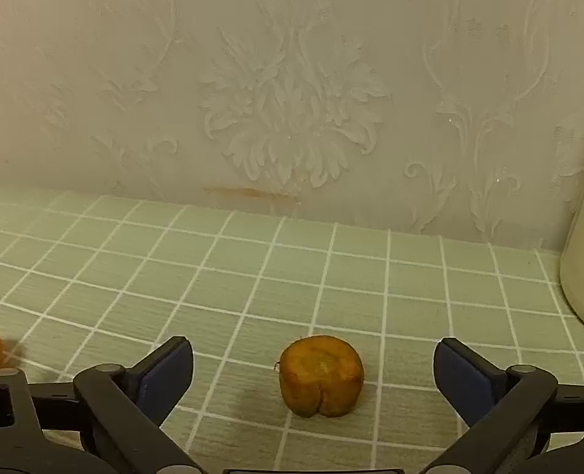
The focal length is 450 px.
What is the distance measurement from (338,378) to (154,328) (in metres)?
0.108

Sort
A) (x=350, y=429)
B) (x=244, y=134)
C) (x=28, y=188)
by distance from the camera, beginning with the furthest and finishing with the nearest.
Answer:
(x=28, y=188), (x=244, y=134), (x=350, y=429)

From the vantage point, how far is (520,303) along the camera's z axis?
10.23 inches

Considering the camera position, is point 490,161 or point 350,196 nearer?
point 490,161

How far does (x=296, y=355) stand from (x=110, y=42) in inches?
11.19

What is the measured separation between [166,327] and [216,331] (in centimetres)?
2.8

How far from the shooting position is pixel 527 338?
234mm

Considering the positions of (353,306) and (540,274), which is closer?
(353,306)

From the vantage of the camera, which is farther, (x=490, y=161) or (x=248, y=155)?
(x=248, y=155)

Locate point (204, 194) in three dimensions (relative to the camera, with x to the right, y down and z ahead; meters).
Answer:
(-0.073, -0.035, 0.375)

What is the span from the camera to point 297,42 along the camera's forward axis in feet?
0.985

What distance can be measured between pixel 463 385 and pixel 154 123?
1.031 ft

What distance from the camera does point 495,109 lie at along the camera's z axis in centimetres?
29.3

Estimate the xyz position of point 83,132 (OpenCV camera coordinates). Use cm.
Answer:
(-18.4, -9.1, 36.8)

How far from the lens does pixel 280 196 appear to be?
1.187 feet

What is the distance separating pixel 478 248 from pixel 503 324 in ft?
0.268

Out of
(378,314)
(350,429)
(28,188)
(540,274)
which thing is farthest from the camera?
(28,188)

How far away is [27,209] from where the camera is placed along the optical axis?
1.118ft

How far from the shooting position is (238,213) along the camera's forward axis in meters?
0.342

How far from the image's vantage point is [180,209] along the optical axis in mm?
344

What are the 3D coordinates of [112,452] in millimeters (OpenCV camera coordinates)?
(-30, 36, 67)

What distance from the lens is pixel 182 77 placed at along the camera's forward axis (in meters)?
0.328

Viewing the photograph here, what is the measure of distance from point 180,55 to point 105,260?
16.0 cm
